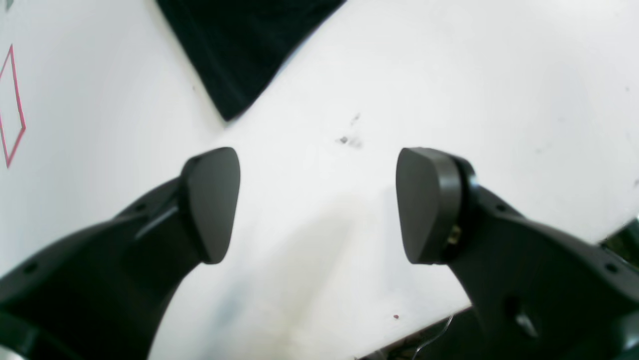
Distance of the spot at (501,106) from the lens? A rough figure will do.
Somewhere near 0.12 m.
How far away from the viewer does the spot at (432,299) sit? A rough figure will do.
Depth: 0.13 m.
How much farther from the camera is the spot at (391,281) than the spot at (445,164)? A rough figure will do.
Something like 0.06 m.
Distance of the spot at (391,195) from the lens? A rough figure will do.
About 0.14 m.
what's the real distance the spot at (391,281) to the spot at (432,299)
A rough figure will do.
roughly 0.02 m
